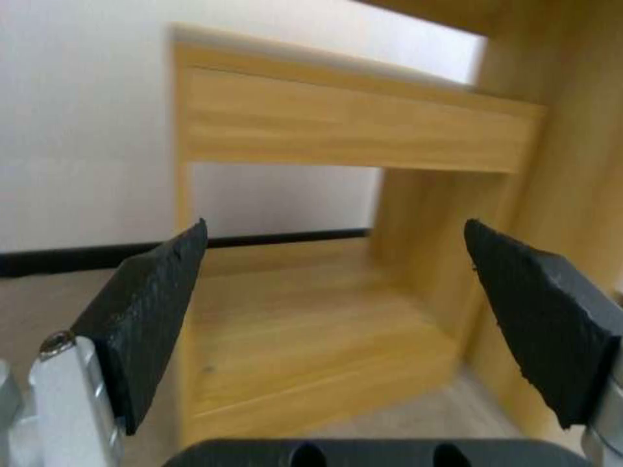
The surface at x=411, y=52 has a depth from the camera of 101.6 cm.
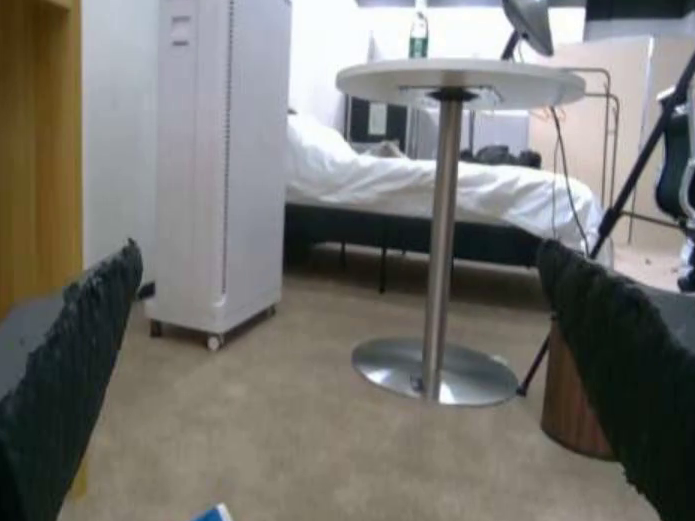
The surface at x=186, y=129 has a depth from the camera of 154.2 cm.
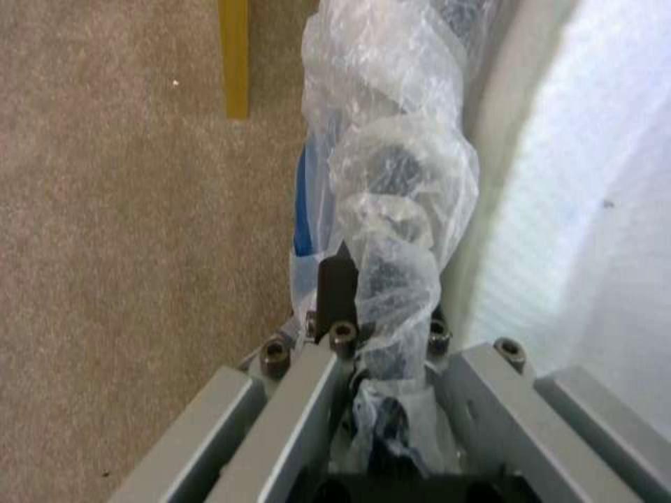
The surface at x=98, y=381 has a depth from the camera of 33.0 cm.
